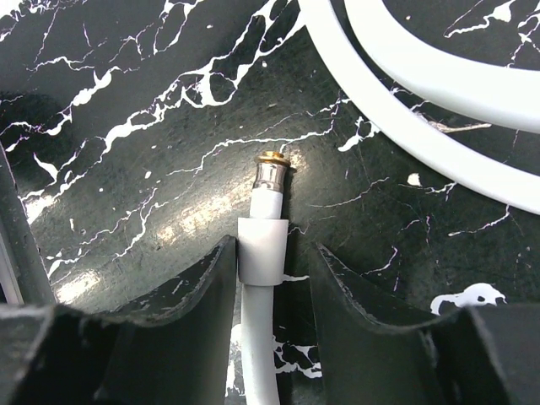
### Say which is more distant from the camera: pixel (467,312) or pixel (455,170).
pixel (455,170)

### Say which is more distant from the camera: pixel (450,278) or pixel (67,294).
pixel (67,294)

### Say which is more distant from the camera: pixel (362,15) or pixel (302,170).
pixel (302,170)

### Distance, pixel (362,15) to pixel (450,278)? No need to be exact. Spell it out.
eleven centimetres

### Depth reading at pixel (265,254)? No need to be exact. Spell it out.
fourteen centimetres

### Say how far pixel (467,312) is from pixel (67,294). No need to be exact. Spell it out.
twenty centimetres

